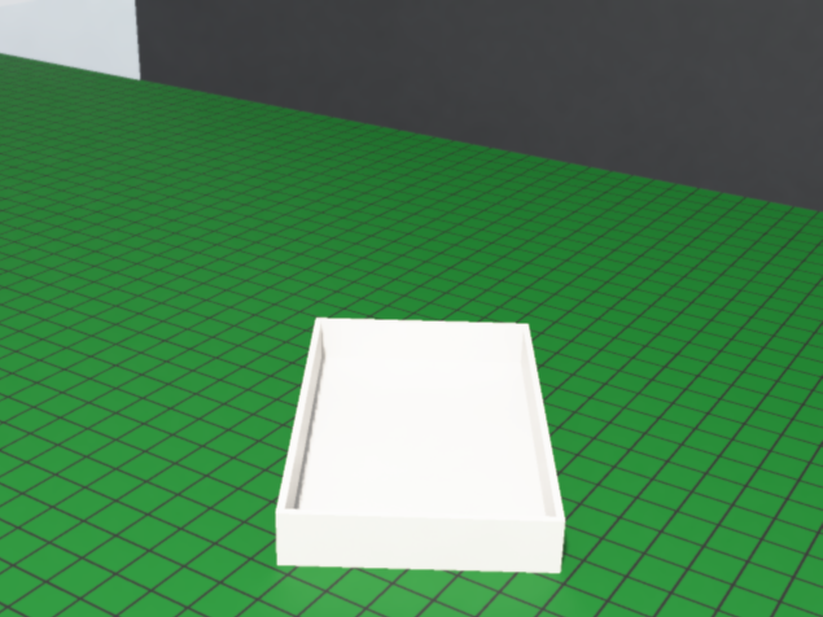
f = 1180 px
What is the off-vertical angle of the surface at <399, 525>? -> 0°
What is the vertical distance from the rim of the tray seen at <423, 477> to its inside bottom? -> 0.5 inches
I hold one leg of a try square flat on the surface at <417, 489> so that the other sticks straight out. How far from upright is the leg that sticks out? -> 0°
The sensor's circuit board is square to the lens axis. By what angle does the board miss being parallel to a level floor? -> 66°
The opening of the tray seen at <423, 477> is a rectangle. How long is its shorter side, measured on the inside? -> 2.5 inches
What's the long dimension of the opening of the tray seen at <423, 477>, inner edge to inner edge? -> 4.2 inches
